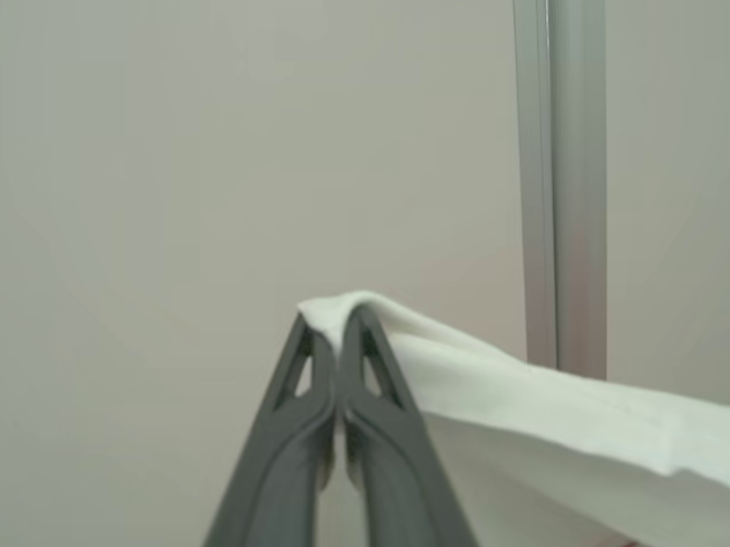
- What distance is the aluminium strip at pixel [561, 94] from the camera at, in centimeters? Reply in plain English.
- Along the camera's viewing axis, the aluminium strip at pixel [561, 94] is 40.5 cm out.
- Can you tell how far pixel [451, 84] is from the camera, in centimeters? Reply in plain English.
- From where the picture was taken, pixel [451, 84] is about 38.3 cm away.
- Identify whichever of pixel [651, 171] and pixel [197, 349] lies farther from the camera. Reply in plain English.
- In terms of distance to the camera, between pixel [651, 171] and pixel [197, 349] the larger belongs to pixel [651, 171].
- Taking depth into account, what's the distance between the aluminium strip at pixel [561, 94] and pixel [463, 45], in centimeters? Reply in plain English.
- Measured in 3D, the distance from the aluminium strip at pixel [561, 94] to pixel [463, 45] is 8.1 cm.
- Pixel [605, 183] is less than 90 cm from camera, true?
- yes
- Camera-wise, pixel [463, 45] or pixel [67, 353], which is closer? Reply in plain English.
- In the comparison between pixel [463, 45] and pixel [67, 353], the closer to the camera is pixel [67, 353].
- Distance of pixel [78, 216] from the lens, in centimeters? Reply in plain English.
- Pixel [78, 216] is at a depth of 31.6 cm.
